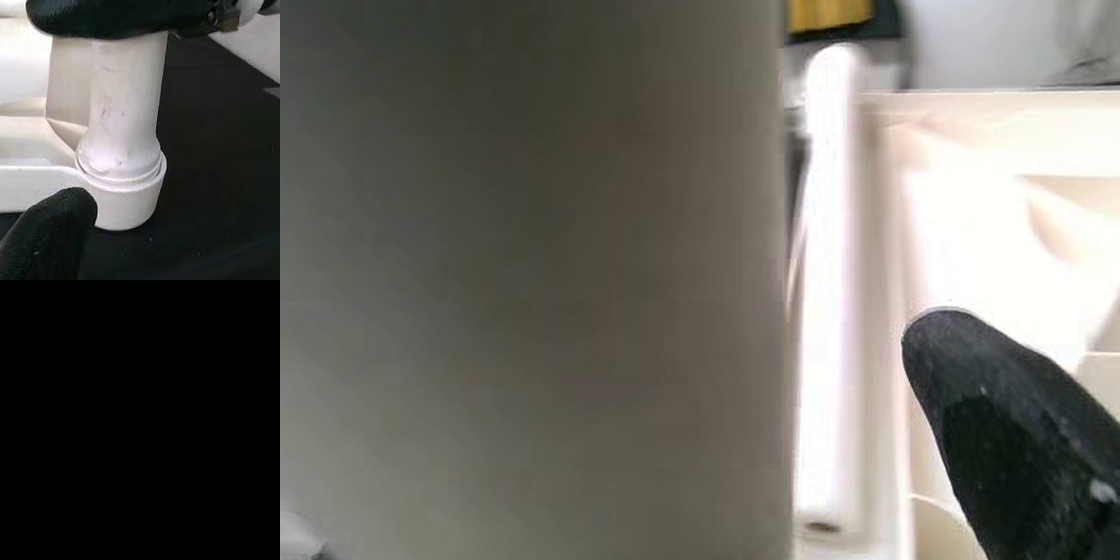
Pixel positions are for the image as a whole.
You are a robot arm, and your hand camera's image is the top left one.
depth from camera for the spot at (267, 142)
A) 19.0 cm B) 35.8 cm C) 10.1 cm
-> B
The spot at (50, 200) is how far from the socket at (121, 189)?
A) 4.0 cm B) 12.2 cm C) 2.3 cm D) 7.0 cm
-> B
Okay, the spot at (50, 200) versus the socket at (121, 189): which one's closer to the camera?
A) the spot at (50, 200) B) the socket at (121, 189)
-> A
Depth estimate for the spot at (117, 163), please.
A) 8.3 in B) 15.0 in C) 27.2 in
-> A
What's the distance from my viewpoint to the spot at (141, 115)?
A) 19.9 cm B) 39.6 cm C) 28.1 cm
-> A
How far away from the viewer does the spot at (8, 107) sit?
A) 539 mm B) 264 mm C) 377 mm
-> B
